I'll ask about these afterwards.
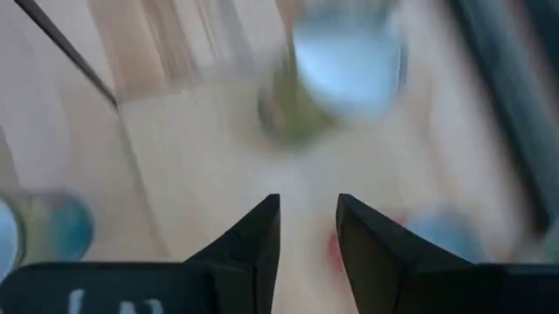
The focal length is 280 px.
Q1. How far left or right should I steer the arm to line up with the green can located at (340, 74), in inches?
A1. Right by 0.7 in.

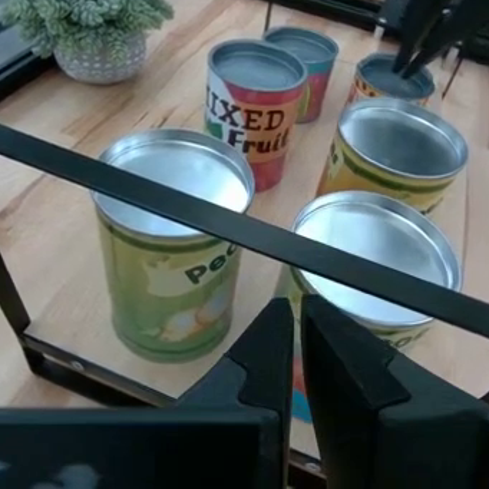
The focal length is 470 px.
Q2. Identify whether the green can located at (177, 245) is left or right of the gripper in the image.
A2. Left.

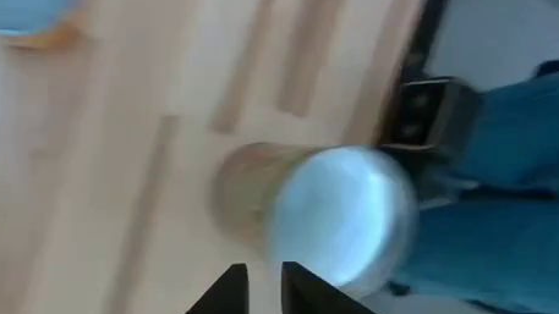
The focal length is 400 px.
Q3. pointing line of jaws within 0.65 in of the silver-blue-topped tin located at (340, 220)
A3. No.

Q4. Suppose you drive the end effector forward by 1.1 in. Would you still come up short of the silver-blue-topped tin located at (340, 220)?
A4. Yes.

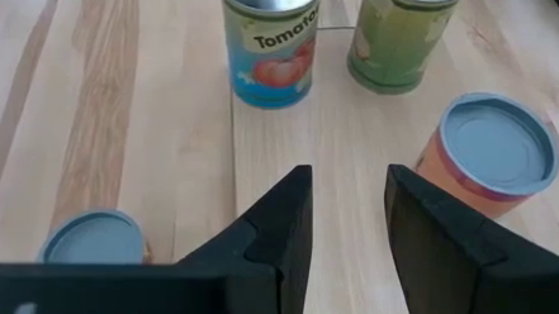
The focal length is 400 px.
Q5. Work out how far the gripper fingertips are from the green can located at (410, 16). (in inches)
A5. Approx. 7.5 in.

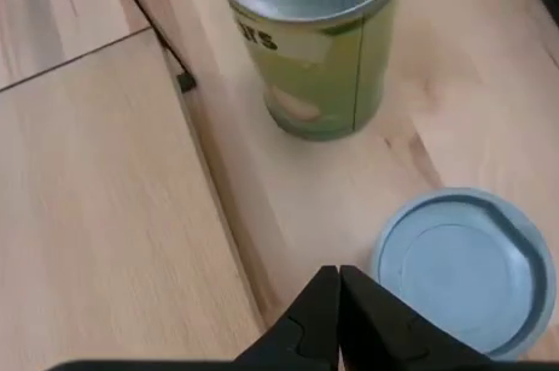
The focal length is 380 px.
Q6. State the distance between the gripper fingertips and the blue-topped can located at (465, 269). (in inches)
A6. Approx. 2.7 in.

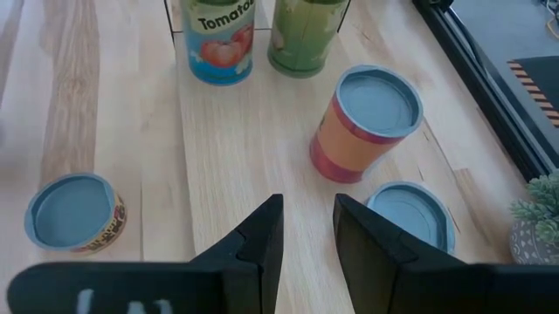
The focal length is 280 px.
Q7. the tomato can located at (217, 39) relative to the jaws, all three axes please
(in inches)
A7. Left by 2.8 in, up by 2.6 in, forward by 6.5 in.

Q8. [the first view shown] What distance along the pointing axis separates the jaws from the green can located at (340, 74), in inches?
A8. Approx. 2.1 in.

